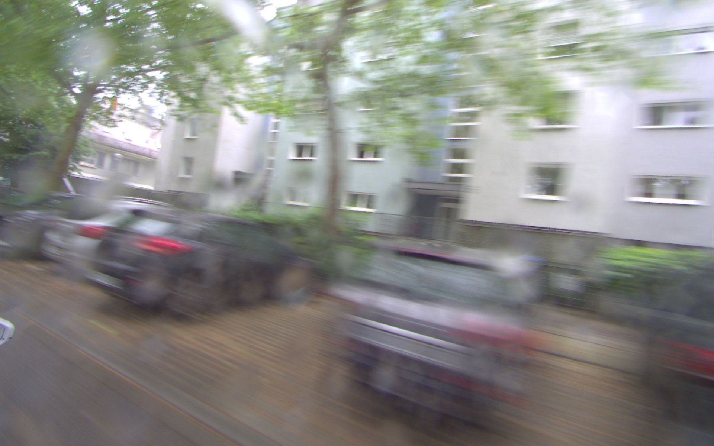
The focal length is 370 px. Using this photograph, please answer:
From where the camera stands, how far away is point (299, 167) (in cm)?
2287

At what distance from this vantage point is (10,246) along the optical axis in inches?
292

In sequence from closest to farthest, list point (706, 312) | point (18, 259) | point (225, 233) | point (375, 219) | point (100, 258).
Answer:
point (706, 312) < point (100, 258) < point (225, 233) < point (18, 259) < point (375, 219)

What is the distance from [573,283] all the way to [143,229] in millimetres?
11733

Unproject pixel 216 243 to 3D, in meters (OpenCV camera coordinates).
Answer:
(-2.12, 0.15, 5.45)

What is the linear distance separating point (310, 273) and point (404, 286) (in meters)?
4.70

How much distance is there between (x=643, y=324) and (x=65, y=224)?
27.9 feet

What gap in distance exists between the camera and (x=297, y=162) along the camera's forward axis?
23.0 m

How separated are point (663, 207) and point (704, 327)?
1465 centimetres

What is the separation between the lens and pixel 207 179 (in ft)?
82.0

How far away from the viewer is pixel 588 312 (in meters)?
11.0

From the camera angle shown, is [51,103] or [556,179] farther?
[51,103]

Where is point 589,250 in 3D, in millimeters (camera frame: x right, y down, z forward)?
(7691, 554, 12196)

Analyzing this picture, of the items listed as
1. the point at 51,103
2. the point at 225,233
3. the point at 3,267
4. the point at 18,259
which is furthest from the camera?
the point at 51,103

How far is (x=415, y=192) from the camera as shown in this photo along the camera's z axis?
66.9ft

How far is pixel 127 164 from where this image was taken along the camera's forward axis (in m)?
37.3

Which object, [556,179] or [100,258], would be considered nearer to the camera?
[100,258]

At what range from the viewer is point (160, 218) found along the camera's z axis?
5.05 metres

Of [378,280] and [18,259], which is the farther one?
[18,259]

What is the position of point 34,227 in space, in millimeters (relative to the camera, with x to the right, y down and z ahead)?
(-6737, -112, 7621)

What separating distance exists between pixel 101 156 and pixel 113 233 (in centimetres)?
3747

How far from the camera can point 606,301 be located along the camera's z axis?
392 inches

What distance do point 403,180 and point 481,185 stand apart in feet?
15.1
